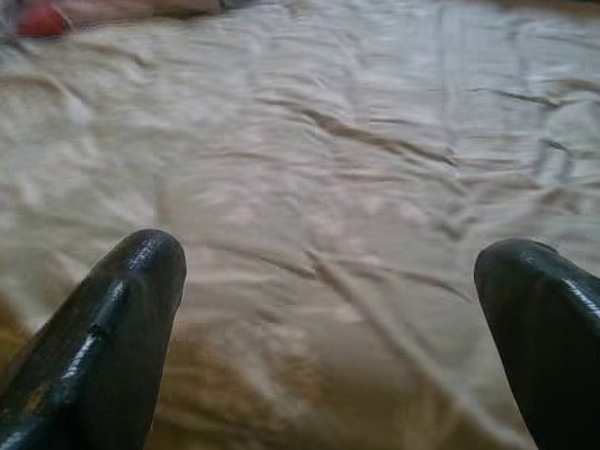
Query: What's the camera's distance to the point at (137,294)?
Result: Roughly 2.9in.
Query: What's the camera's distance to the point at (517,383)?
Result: Roughly 3.4in.
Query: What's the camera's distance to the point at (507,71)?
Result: Roughly 21.4in.
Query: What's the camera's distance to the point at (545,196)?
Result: Roughly 14.4in.
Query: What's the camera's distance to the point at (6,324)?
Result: Roughly 10.2in.
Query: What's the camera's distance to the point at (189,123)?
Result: Roughly 15.9in.
